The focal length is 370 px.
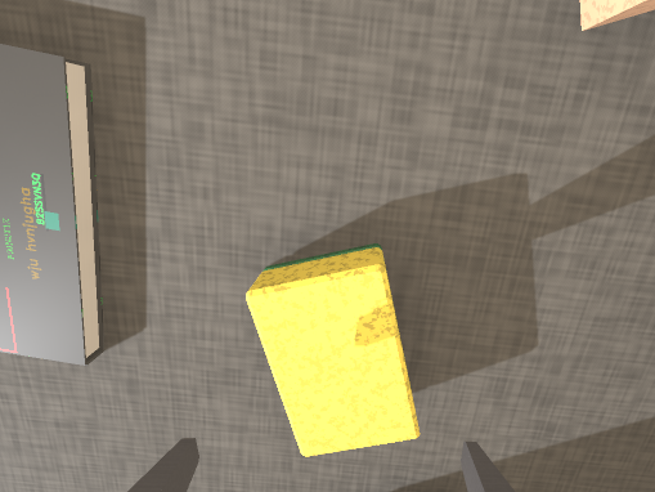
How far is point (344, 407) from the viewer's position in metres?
0.164

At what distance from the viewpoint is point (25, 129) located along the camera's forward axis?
16.1 cm

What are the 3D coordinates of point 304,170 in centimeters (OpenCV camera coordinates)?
(-1.0, -3.4, 17.0)

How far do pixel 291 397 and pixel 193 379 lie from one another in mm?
72

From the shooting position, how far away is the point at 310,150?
167 millimetres

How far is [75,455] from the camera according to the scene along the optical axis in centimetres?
23.1

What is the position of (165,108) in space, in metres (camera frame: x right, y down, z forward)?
(-0.069, -0.058, 0.168)

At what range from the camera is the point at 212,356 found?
0.202 metres

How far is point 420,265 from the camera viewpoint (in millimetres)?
177

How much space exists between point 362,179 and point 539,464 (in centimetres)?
20.1

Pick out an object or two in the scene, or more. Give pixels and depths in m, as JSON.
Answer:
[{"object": "sponge", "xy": [335, 349], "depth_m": 0.156}]

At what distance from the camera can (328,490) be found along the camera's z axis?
0.224m

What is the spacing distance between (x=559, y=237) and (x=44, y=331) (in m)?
0.252

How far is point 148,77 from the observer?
166 millimetres
